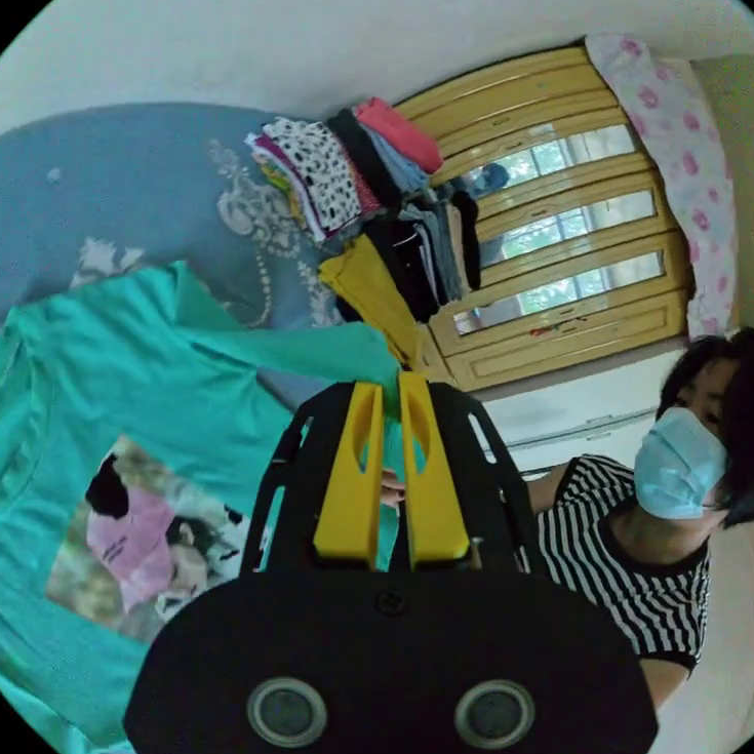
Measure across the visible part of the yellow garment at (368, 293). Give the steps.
Real span ≈ 46.2 cm
Opposite edges: (342, 255), (414, 358)
Span in pixels = √((414 − 342)² + (358 − 255)²) = 126 px
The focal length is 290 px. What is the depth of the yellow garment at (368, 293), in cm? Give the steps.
Depth = focal length × real span ÷ span in pixels = 290 × 46.2 ÷ 126 = 106.3 cm
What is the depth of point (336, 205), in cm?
88.3
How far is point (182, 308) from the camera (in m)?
0.419
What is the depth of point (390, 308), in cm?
108.2
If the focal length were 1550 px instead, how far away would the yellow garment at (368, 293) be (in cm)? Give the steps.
Depth = focal length × real span ÷ span in pixels = 1550 × 46.2 ÷ 126 = 568.3 cm
